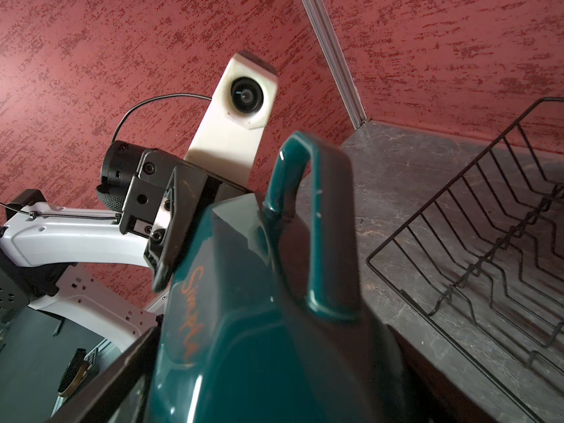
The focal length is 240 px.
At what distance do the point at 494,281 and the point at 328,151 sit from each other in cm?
40.7

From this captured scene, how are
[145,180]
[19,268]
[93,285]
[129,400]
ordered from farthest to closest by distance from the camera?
[93,285]
[19,268]
[145,180]
[129,400]

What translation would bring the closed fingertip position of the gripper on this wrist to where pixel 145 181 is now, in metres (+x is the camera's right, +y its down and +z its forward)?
(-0.088, -0.068, 0.063)

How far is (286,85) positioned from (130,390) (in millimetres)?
736

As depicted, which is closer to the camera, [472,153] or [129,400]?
[129,400]

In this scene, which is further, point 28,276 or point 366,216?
point 366,216

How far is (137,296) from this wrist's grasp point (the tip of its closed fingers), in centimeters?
85.1

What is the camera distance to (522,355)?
300 mm

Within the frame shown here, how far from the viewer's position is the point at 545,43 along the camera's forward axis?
348 mm

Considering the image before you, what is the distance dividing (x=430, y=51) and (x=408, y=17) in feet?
0.250

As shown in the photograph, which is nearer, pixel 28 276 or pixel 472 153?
pixel 28 276

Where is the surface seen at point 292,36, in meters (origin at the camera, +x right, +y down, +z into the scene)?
(0.026, -0.449, 0.644)

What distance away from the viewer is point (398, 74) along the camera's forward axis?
22.90 inches

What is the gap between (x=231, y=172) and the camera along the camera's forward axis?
17.6cm

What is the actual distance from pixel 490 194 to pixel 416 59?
29.6 centimetres

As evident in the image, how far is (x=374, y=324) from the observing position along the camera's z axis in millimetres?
64

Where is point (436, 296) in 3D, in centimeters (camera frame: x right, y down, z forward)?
(23.1, 12.1, 38.0)

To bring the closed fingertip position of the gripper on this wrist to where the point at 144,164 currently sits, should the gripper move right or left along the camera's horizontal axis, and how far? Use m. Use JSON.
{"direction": "left", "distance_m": 0.084}

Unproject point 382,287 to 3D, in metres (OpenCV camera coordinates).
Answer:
(0.173, 0.123, 0.431)

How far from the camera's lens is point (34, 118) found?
48.9cm

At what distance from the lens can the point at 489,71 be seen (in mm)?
425

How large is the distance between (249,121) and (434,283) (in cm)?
38.8

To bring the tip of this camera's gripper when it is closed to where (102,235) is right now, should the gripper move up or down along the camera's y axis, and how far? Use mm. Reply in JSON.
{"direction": "up", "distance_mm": 22}

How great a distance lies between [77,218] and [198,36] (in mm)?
498

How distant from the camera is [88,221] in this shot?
0.272m

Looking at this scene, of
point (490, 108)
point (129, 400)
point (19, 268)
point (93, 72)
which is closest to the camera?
point (129, 400)

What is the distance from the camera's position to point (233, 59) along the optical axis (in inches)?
5.23
